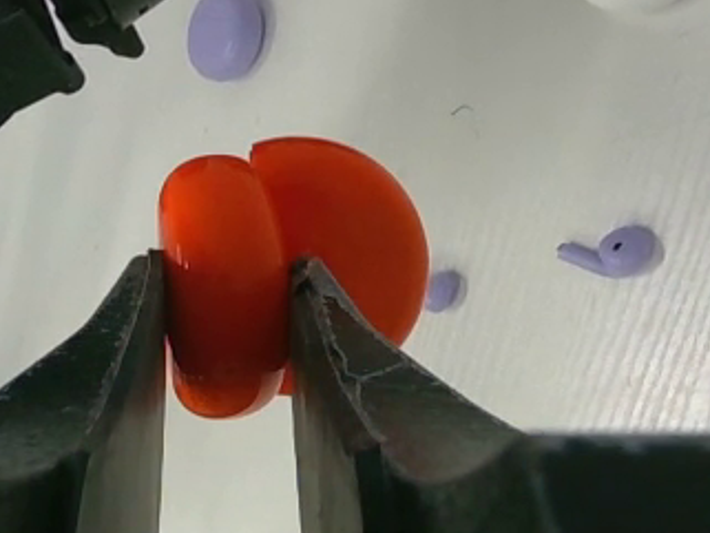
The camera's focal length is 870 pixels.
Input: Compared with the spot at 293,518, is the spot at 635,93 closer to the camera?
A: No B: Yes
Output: B: Yes
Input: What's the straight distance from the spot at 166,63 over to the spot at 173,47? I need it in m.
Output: 0.010m.
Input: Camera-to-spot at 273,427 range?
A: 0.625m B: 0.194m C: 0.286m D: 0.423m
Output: D: 0.423m
